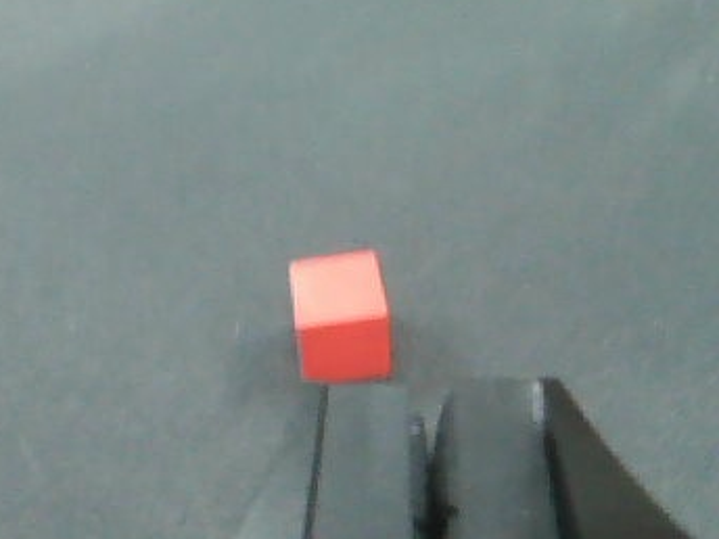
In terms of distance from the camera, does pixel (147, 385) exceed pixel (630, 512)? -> Yes
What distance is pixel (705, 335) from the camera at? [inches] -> 16.6
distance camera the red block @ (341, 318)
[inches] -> 15.7
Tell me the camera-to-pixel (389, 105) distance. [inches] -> 22.7
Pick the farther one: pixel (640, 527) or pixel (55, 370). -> pixel (55, 370)
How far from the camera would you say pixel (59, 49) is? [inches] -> 25.5
